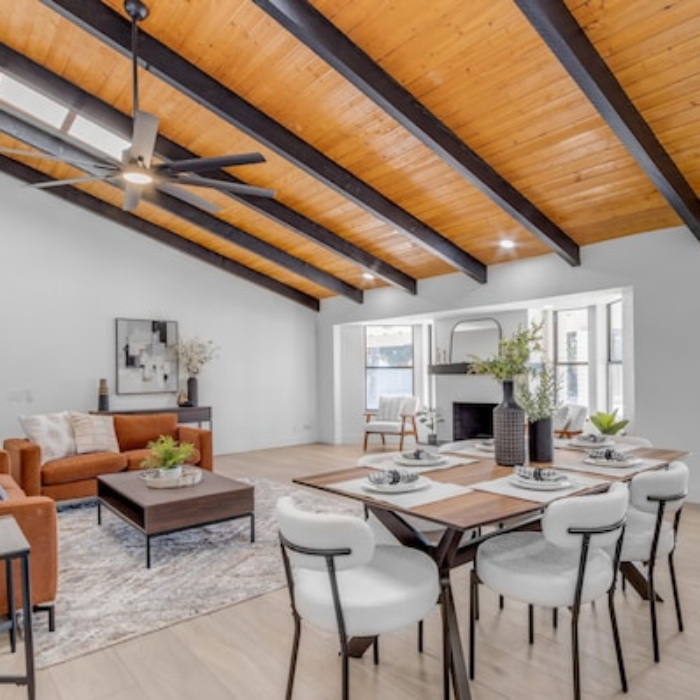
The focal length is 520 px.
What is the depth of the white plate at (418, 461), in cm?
247.0
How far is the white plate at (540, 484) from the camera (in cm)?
203.5
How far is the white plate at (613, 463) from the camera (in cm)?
247.5
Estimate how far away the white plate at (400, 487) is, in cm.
196.9
